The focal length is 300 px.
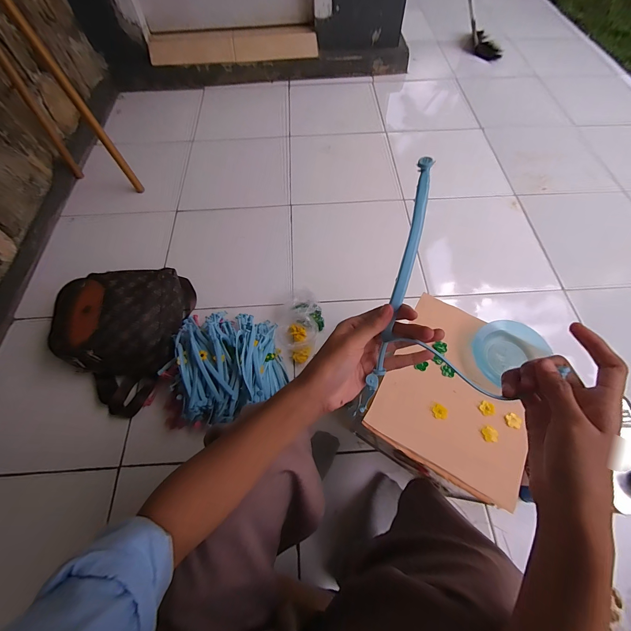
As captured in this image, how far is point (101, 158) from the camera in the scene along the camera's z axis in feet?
3.61

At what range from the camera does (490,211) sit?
3.464 ft

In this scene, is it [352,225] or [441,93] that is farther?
[441,93]

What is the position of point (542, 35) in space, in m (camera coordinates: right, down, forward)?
(1.236, -1.518, 1.605)

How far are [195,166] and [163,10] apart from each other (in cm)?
70.3

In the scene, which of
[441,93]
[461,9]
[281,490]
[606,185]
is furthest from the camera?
[441,93]

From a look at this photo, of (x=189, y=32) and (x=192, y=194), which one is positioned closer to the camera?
(x=192, y=194)

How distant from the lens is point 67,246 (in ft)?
3.01

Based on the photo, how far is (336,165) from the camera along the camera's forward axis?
113.8 centimetres

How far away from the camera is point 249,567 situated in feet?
1.07

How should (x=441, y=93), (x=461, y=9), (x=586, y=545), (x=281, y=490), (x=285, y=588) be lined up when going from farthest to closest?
(x=441, y=93) → (x=461, y=9) → (x=285, y=588) → (x=281, y=490) → (x=586, y=545)

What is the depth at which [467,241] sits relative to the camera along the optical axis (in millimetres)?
1132

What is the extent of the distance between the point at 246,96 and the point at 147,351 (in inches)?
47.62

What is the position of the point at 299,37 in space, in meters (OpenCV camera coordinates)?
(-0.064, -1.161, 1.252)

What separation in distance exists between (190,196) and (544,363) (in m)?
1.14

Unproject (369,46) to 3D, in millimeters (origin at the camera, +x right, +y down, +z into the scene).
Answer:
(236, -1166, 1294)

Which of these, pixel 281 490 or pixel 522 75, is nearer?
pixel 281 490

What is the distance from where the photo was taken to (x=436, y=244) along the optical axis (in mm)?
1208

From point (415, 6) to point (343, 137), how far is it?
929 millimetres

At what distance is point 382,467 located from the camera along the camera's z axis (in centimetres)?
65.6

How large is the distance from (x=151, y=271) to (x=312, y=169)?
72.0 cm

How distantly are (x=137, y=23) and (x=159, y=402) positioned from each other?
1453 millimetres

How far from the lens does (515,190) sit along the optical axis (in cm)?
103.5
